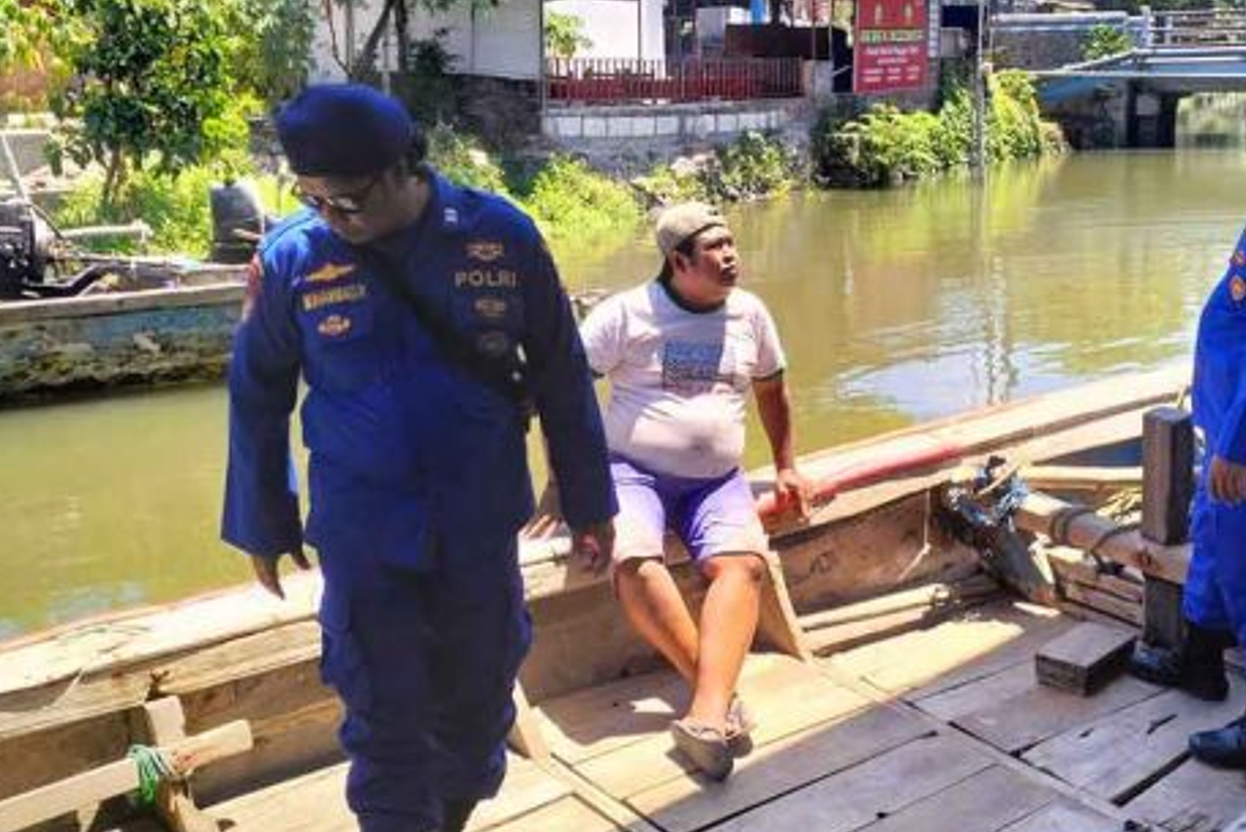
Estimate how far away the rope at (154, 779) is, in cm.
274.0
